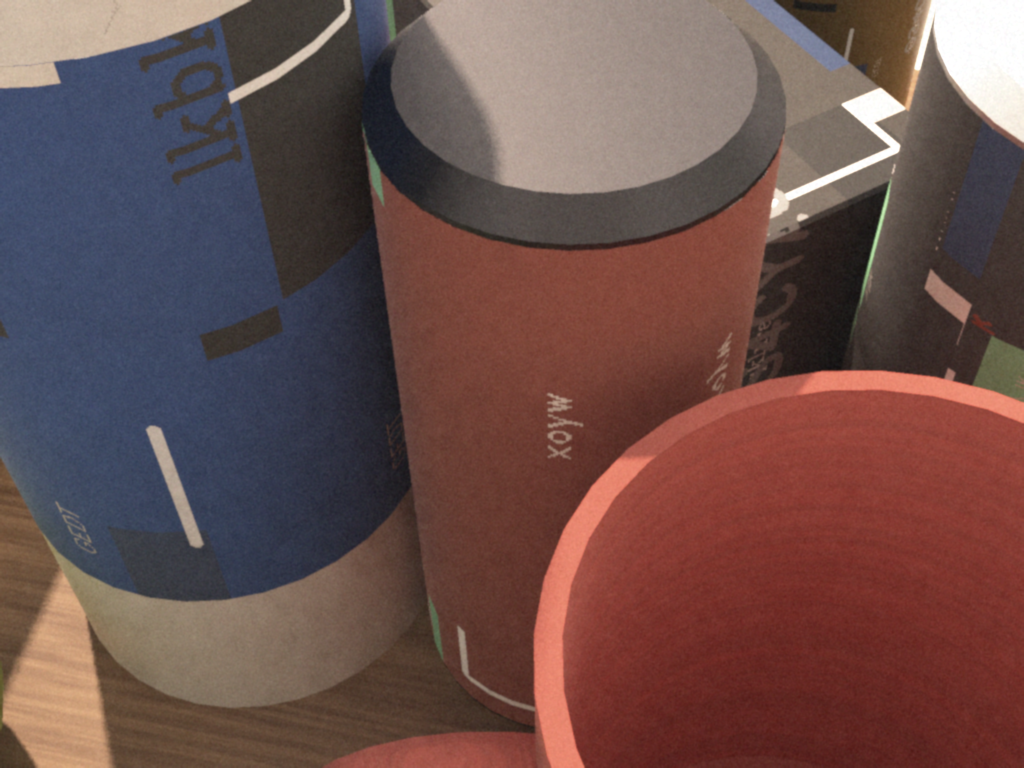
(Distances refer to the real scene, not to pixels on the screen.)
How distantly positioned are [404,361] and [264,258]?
2.6 centimetres

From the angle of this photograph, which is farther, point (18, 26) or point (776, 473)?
point (776, 473)

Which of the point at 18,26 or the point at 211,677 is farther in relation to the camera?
the point at 211,677

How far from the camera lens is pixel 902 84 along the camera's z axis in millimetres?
317

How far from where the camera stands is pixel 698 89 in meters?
0.160

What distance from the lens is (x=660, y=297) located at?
0.159m

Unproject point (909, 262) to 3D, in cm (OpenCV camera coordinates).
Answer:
(6.3, -1.9, 21.1)

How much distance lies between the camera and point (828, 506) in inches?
7.10

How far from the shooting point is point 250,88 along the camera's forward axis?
0.154 meters

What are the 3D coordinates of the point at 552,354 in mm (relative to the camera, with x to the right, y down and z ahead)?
(5, -4, 164)

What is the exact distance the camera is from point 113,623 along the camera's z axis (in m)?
0.242

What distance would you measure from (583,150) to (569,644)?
0.058 metres

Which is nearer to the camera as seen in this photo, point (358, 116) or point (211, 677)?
point (358, 116)

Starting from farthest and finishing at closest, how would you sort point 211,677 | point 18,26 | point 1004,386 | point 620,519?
point 211,677 > point 1004,386 > point 620,519 > point 18,26

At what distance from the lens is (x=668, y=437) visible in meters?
0.157

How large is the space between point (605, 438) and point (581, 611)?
0.028m

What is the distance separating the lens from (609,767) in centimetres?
21.6

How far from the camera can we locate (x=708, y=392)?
181mm

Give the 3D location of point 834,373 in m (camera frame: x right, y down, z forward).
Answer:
(0.040, -0.001, 0.163)

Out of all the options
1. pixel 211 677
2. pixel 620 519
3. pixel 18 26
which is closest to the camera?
pixel 18 26

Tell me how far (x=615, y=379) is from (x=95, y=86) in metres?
0.071

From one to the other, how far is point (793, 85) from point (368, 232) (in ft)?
0.364

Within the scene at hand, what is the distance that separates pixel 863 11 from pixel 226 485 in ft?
0.586
